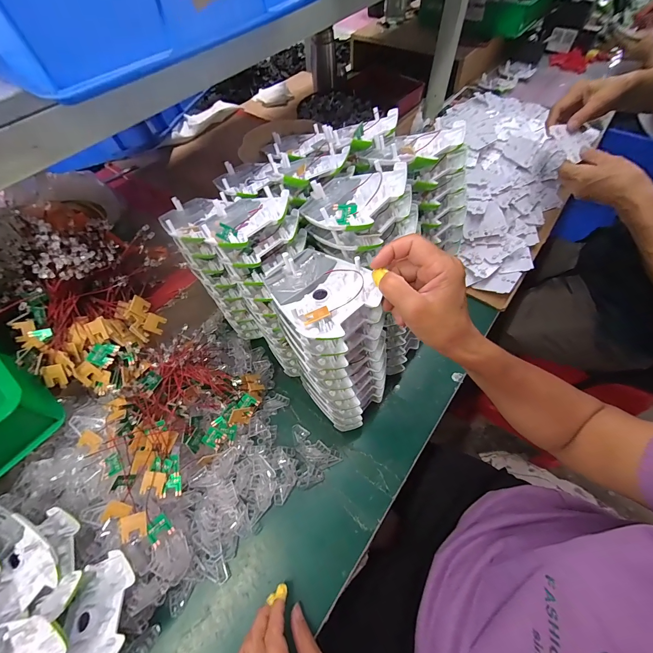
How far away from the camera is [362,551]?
39.1 cm

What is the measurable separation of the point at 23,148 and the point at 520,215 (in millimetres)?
774

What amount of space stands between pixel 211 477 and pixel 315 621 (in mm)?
203

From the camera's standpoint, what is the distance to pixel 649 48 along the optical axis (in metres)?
1.173

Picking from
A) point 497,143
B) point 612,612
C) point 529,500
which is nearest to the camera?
point 612,612

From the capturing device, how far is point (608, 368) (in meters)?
0.677

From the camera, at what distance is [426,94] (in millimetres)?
880

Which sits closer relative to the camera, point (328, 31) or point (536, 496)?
point (536, 496)

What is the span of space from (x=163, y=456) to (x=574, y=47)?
6.047 feet

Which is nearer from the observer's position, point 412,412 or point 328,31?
point 412,412

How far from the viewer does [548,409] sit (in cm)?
32.8

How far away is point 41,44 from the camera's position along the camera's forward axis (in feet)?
0.724

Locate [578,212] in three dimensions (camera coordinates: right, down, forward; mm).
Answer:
(680, -306, 838)

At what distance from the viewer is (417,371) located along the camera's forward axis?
20.15 inches

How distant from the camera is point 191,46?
11.50 inches

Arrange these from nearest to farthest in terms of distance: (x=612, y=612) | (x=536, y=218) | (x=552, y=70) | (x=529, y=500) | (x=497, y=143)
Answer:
1. (x=612, y=612)
2. (x=529, y=500)
3. (x=536, y=218)
4. (x=497, y=143)
5. (x=552, y=70)

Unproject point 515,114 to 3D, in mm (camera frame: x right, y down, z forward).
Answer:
(490, -549, 806)

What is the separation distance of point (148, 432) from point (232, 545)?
17.8 centimetres

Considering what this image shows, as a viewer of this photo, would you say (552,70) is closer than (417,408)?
No

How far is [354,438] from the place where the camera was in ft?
1.508

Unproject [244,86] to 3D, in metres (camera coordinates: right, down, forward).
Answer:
(-0.272, -0.792, 1.025)

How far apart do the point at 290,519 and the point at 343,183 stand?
1.420 feet

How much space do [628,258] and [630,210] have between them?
0.099m
